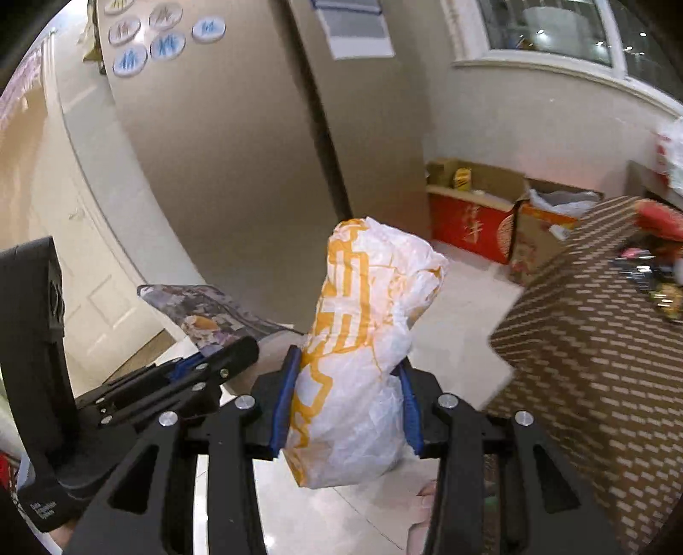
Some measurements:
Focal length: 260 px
How far away from the viewer does the spot at 307,235 sit? No need to be exact. Reply in plain English.
Roughly 0.70 m.

What depth does the camera see the spot at 529,193 at? No need to be exact. Reply in plain English.
I'd estimate 0.80 m.

Who is nearer to the camera, the spot at 376,407 or the spot at 174,187? Reply in plain English.
The spot at 376,407 is closer.

From where the camera is, is the spot at 261,235 the more distant one compared to the spot at 450,108?
No

